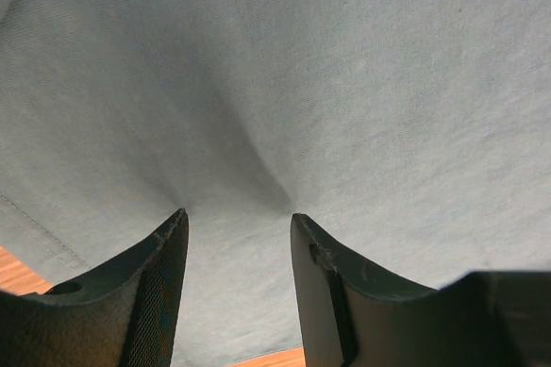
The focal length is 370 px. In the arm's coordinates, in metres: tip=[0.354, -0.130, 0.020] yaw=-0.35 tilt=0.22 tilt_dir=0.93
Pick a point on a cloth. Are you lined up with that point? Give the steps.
Cloth: pixel (357, 86)
Going straight down, the gripper lands at: (240, 205)
Offset right in the image: about 0.039 m
Offset up in the image: about 0.054 m
Image right, in the arm's axes = (cos(yaw), sin(yaw)) = (cos(-0.35), sin(-0.35)) = (0.939, -0.343)
Image up, in the arm's axes = (-sin(yaw), cos(yaw)) = (0.343, 0.939)
Move = offset right * image right + offset up * image up = 0.039 * (0.939, -0.343) + 0.054 * (0.343, 0.939) = (0.055, 0.037) m
Goal = tip + move = (0.354, -0.130) + (0.055, 0.037) = (0.409, -0.093) m
Distance to move = sqrt(0.055^2 + 0.037^2) = 0.066 m
Lined up (within 0.02 m)? 0.066 >= 0.02, so no
